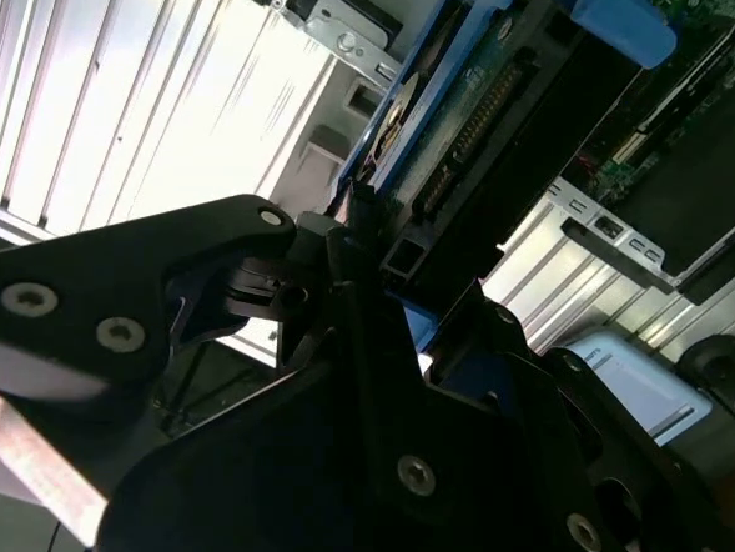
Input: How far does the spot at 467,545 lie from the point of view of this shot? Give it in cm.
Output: 6.4 cm
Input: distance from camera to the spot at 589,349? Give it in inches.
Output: 21.7 in
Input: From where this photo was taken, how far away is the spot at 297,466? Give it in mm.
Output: 66 mm
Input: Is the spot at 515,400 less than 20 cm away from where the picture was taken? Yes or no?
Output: yes
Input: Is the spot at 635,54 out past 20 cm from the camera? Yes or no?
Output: no
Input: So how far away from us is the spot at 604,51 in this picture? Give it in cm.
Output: 9.7 cm
